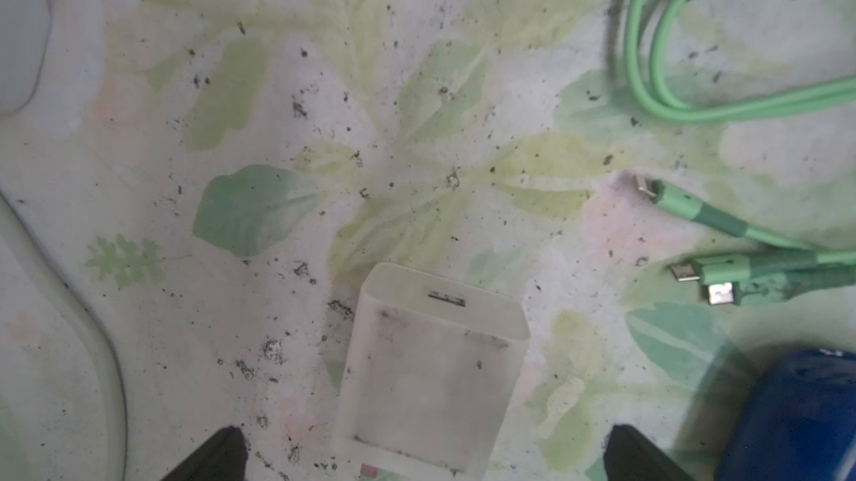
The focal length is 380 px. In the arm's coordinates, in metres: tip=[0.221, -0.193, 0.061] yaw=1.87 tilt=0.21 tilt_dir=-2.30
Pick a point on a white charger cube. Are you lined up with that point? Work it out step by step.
White charger cube: pixel (439, 342)
Going straight down, the gripper lands at: (438, 392)
Offset right in the image ≈ 0.000 m
Offset up in the image ≈ 0.017 m
Image right, in the arm's axes = (cos(yaw), sin(yaw)) = (cos(1.87), sin(1.87)) = (-0.295, 0.956)
Image up, in the arm's axes = (-sin(yaw), cos(yaw)) = (-0.956, -0.295)
Move = offset right * image right + offset up * image up = 0.000 * (-0.295, 0.956) + 0.017 * (-0.956, -0.295) = (-0.016, -0.005) m
Target = tip + move = (0.221, -0.193) + (-0.016, -0.005) = (0.205, -0.198) m
Length of the move = sqrt((-0.016)^2 + (-0.005)^2) = 0.017 m
Lined up (within 0.02 m)? 0.017 < 0.02, so yes
